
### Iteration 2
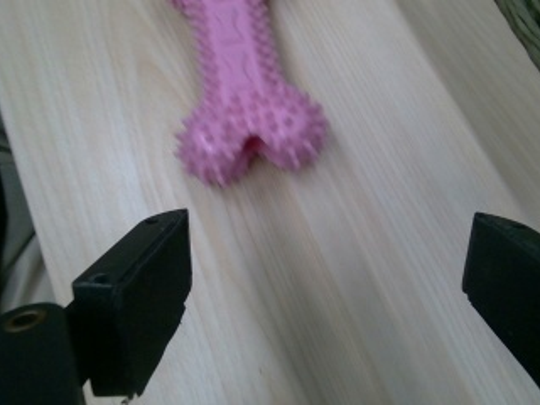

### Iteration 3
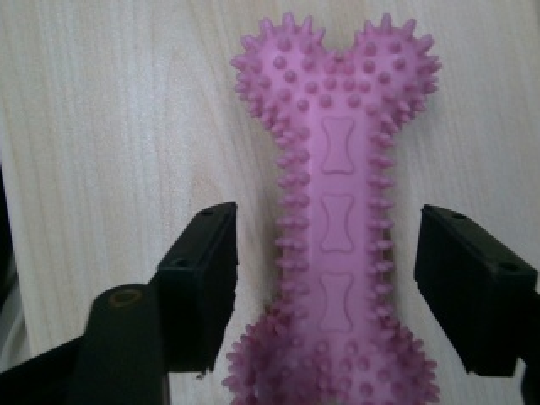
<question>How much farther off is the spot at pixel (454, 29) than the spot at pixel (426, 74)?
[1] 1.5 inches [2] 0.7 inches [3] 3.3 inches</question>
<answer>1</answer>
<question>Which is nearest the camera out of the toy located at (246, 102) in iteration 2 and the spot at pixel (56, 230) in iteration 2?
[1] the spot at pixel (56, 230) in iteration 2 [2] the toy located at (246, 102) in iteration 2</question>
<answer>2</answer>
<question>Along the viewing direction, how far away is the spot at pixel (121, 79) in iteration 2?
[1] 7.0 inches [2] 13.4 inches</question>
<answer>1</answer>
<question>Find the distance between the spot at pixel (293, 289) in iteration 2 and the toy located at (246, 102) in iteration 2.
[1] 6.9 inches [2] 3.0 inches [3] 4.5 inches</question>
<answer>2</answer>
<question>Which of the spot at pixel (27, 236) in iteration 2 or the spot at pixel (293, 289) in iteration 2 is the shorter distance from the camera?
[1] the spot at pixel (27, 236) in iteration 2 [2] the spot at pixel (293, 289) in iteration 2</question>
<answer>2</answer>
